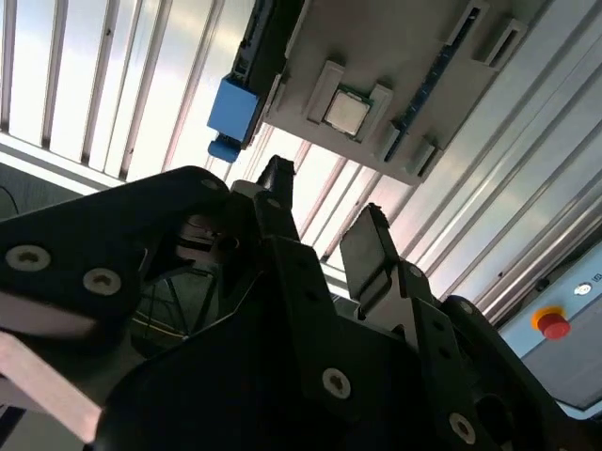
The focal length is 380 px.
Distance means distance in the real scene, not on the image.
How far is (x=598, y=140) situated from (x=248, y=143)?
351 millimetres

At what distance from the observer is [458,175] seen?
14.90 inches

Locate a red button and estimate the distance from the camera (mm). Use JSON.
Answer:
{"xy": [553, 325], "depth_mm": 399}

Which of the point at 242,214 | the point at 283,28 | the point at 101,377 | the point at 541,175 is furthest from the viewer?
the point at 541,175

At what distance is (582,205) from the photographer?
1.282ft

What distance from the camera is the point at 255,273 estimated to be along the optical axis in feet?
0.321

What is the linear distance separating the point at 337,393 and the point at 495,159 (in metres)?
0.371

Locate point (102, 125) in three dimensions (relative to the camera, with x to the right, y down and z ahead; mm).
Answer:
(-194, -97, 366)

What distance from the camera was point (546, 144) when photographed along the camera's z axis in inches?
14.11

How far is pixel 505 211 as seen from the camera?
1.306ft

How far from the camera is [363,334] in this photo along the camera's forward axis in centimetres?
8.8

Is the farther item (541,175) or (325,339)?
(541,175)

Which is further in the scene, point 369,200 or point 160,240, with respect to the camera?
point 369,200

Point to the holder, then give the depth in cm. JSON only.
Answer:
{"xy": [414, 56], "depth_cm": 31.5}

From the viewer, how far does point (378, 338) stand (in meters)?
0.088

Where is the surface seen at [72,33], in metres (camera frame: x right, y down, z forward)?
(-0.198, -0.167, 0.323)

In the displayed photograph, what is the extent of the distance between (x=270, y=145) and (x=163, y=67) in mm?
119

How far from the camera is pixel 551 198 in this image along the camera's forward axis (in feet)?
1.272

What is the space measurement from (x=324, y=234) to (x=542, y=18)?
10.91 inches
